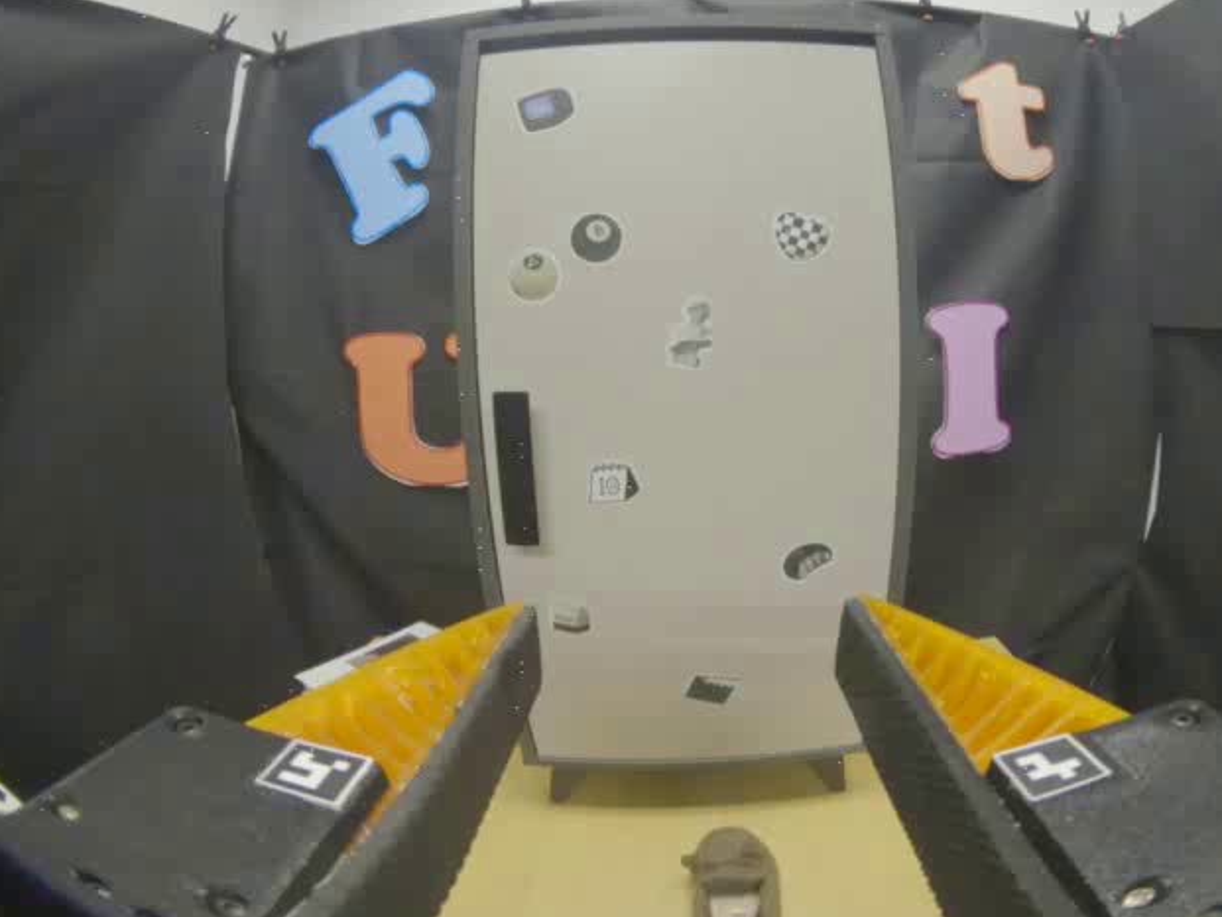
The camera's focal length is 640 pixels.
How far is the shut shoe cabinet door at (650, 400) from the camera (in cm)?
54.7
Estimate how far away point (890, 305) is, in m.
0.522
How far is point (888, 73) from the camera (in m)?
0.501
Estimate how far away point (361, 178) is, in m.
1.072
